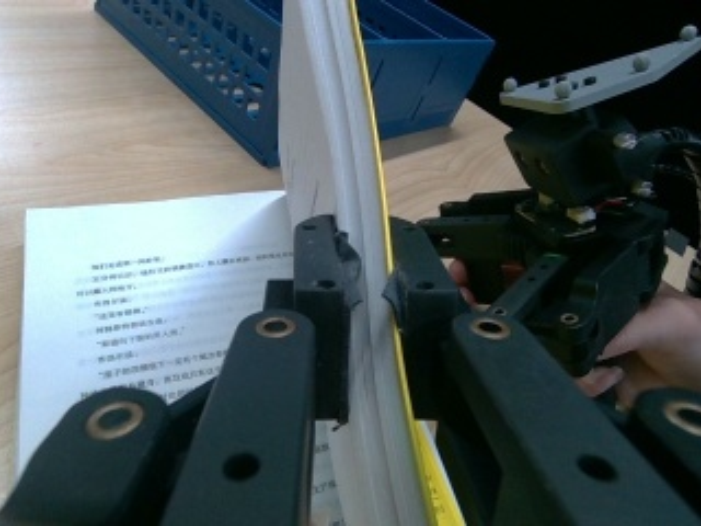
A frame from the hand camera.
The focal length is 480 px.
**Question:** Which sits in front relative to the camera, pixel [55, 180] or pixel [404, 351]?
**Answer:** Pretty sure it's pixel [404, 351].

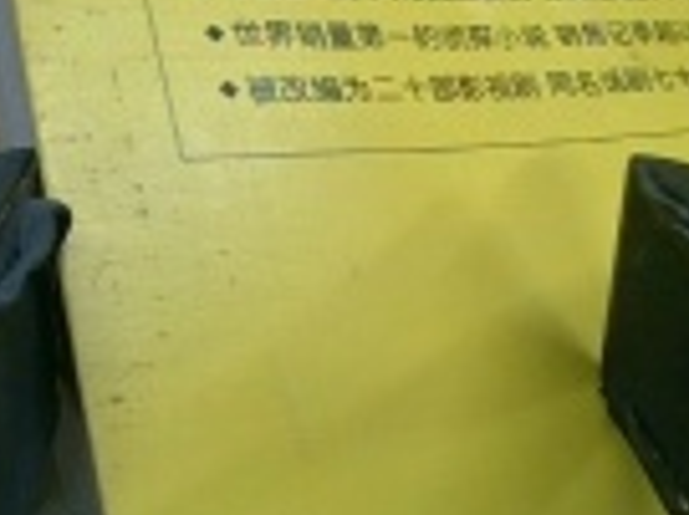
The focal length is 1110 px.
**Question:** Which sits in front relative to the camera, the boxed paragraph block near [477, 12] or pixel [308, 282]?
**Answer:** Pretty sure it's pixel [308, 282].

